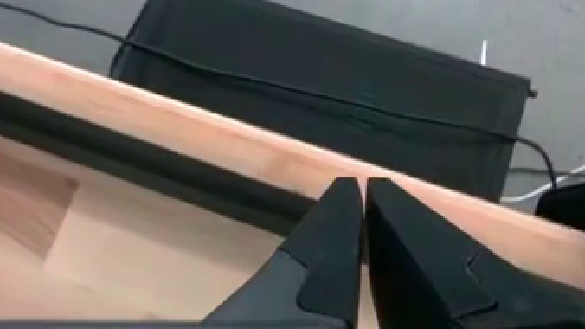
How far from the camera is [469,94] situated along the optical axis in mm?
618

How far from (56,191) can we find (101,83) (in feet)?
0.186

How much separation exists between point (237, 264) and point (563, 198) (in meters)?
0.159

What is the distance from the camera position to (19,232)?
0.921 ft

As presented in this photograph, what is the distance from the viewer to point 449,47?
1.137 metres

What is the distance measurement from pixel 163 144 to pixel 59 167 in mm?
56

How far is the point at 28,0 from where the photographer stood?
122.3 centimetres

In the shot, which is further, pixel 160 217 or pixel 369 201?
pixel 160 217

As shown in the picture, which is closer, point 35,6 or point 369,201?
point 369,201

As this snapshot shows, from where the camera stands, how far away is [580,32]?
3.668 feet

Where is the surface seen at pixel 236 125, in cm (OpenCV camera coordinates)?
(-2.7, -2.0, 28.0)

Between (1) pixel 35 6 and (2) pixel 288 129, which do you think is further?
(1) pixel 35 6

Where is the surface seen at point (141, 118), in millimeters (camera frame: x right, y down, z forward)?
(-73, -23, 274)

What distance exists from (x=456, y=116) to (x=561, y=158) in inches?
23.29

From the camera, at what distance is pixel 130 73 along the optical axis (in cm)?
66.3

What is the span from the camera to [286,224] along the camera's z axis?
0.258m

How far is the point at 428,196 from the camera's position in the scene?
26.1cm

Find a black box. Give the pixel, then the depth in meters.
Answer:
(322, 78), 0.638 meters
